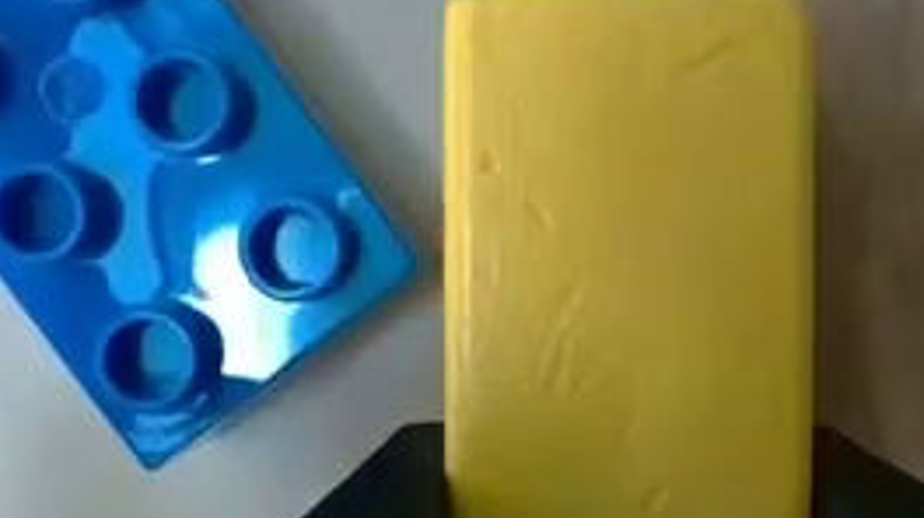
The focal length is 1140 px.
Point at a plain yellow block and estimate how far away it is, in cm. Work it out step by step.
Position in the image: (628, 309)
Edge pixels: (446, 364), (813, 364)
Size in pixels = 813 - 446 = 367 px
Actual size: about 2.8 cm
Depth = focal length * actual size / size in pixels = 1140 * 2.8 / 367 = 8.7 cm
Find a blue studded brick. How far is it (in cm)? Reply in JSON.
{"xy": [75, 169], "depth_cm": 9.9}
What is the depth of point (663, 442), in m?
0.087
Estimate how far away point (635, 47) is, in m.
0.087
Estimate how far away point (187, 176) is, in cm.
10.1
